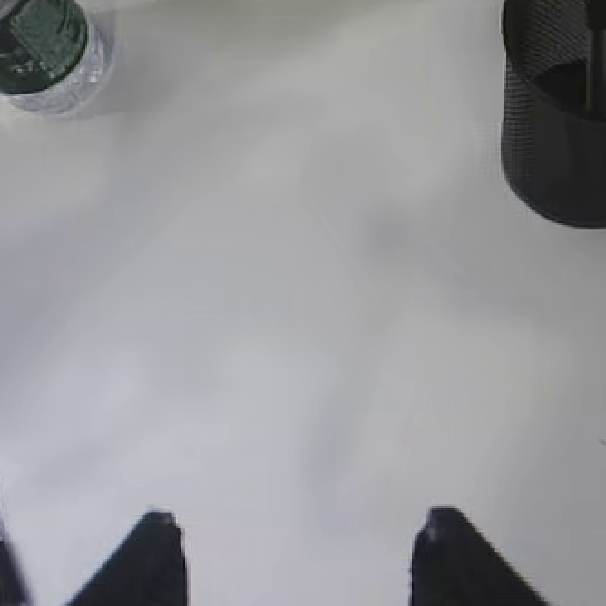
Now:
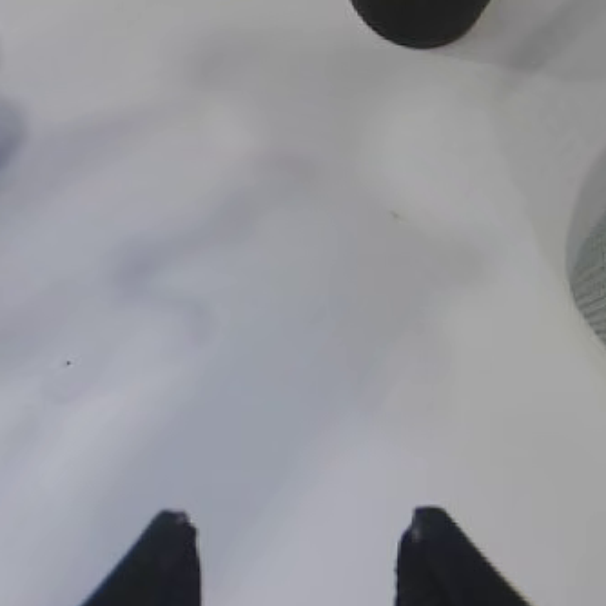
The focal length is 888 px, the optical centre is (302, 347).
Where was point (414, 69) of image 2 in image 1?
[603, 251]
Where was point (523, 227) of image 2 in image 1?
out of view
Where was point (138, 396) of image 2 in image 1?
out of view
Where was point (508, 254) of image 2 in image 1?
out of view
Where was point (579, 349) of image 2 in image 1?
out of view
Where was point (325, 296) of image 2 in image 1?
[530, 561]
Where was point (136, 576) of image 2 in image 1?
on the gripper
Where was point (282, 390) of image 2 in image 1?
out of view
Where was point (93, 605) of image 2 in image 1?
on the gripper
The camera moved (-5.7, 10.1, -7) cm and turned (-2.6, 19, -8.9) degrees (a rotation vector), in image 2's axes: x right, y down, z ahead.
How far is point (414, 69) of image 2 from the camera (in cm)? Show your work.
Match in image 1: (603, 251)
Lens distortion: small
Corrected for the turn = (603, 251) rotated by (2.6, -19, 8.9) degrees = (313, 239)
Parallax in y = 239 - 69 = 170 px
Pixels from centre = 239 - 347 = -108 px
Depth = (focal length * move down - pixels from centre * move ahead) / parallax = (888 * 10.1 - (-108) * (-7)) / 170 = (8968.8 - 756) / 170 = 8212.8 / 170 = 48.3 cm
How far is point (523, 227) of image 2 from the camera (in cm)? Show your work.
Match in image 1: out of view, so can't triangulate
Depth ≈ 47.6 cm
